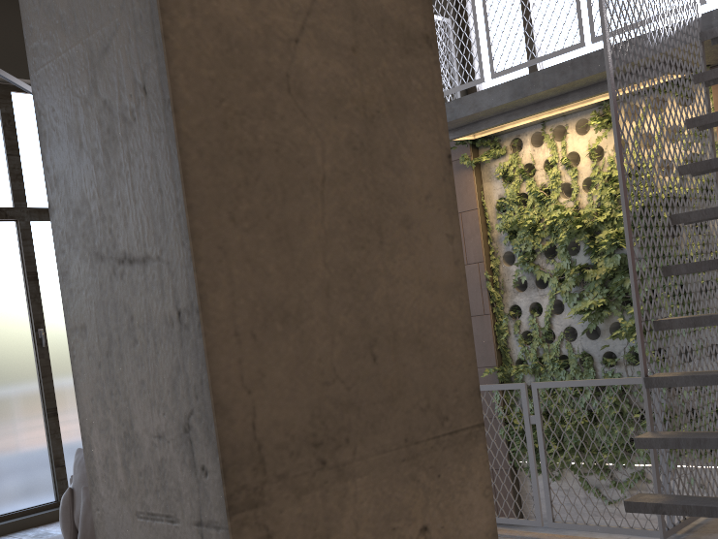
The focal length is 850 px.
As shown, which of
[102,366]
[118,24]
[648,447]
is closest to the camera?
[118,24]

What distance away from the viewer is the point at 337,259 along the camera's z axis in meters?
1.18

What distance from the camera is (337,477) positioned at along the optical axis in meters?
1.12

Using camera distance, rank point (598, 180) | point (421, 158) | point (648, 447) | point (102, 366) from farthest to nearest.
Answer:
1. point (598, 180)
2. point (648, 447)
3. point (421, 158)
4. point (102, 366)

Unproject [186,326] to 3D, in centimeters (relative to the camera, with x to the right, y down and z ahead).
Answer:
(-21, 7, 102)

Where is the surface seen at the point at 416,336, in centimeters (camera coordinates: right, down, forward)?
(9, 10, 127)

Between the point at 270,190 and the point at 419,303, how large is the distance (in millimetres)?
312

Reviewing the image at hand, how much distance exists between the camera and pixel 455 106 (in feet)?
23.6

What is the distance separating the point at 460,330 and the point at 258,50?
20.7 inches

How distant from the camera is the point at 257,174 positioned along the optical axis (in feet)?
3.60

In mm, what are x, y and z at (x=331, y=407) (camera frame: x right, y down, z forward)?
(-37, 186, 1132)

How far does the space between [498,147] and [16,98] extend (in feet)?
15.5

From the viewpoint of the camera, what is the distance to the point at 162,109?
3.39 feet

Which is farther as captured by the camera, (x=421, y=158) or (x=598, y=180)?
(x=598, y=180)

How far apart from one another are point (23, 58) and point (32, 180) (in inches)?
45.6

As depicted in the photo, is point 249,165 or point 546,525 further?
point 546,525

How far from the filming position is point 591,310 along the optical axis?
7.34 m

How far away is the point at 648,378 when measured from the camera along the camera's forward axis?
4.52 m

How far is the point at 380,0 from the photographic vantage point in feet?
4.32

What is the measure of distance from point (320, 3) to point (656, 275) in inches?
158

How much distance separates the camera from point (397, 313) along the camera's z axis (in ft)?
4.11

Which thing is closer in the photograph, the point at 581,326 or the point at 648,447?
the point at 648,447

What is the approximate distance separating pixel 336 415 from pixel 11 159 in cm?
814
